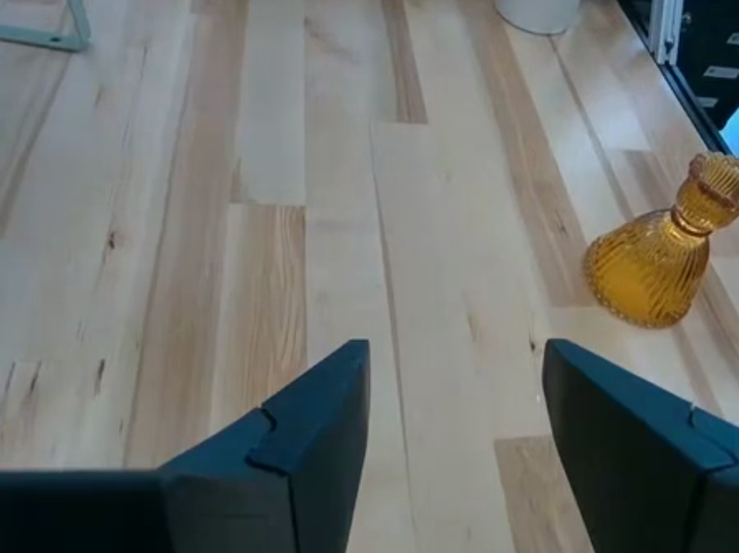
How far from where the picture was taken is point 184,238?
31.3 centimetres

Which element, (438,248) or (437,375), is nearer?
(437,375)

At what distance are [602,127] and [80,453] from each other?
411 millimetres

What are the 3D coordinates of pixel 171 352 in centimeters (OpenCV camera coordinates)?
(-9.8, 3.8, 27.3)

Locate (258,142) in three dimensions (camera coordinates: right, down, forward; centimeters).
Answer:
(-7.3, -9.0, 36.4)

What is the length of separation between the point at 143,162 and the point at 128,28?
0.147 m

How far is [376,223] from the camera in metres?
0.335

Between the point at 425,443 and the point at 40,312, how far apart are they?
7.94 inches

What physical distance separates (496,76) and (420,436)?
1.041 ft

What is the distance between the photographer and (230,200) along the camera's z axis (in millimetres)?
333

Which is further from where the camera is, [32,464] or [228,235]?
[228,235]

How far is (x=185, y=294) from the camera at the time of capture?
29.2 cm

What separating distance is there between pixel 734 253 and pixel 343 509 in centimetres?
38.0

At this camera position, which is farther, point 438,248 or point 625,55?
point 625,55

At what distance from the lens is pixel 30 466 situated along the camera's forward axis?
0.237 metres

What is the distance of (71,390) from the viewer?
0.846 feet

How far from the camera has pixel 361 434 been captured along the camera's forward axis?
0.313ft

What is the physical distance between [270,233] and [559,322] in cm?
17.8

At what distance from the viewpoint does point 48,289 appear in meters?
0.287

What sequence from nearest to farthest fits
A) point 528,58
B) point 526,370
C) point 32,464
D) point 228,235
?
1. point 32,464
2. point 526,370
3. point 228,235
4. point 528,58

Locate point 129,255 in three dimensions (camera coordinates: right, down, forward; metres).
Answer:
(-0.131, -0.012, 0.304)

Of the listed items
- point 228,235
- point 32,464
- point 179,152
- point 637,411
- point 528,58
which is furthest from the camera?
point 528,58

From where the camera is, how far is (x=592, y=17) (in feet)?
1.717
